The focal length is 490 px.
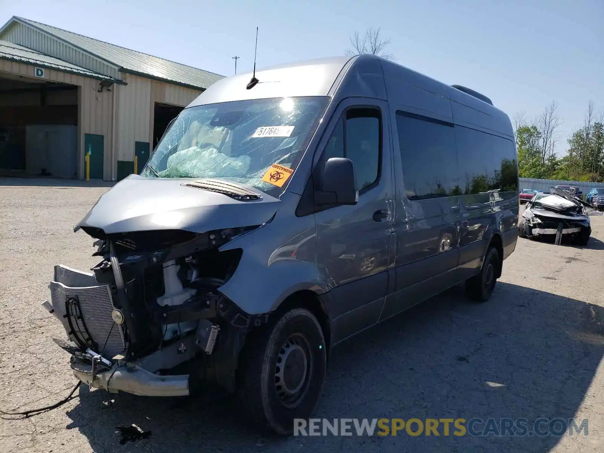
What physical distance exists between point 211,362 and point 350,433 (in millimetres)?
1211

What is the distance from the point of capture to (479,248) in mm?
6645

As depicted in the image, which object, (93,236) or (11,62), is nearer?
(93,236)

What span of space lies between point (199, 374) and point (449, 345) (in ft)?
10.8

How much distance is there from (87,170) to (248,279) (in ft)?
72.3

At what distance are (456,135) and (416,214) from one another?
1.59m

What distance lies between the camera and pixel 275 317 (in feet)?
10.4

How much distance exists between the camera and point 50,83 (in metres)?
25.4

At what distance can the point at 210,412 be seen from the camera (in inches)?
140

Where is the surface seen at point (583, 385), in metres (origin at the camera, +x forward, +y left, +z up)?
(4.47, -2.57, -1.46)

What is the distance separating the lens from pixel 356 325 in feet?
13.5

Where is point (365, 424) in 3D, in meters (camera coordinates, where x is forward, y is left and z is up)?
(3.59, -0.47, -1.45)

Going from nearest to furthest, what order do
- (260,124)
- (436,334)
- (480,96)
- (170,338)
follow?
(170,338)
(260,124)
(436,334)
(480,96)

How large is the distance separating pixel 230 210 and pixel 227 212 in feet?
0.10

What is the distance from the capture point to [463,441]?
3.45 m

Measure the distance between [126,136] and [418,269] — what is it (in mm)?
22245

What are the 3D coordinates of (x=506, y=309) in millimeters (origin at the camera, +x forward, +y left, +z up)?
(7020, -2941, -1190)

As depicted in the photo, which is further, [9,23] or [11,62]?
[9,23]

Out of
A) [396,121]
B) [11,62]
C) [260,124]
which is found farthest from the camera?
[11,62]

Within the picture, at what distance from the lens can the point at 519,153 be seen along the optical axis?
62.0 meters

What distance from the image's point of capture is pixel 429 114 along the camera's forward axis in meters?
5.18

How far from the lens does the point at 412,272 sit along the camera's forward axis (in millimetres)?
4852

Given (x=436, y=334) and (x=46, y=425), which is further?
(x=436, y=334)
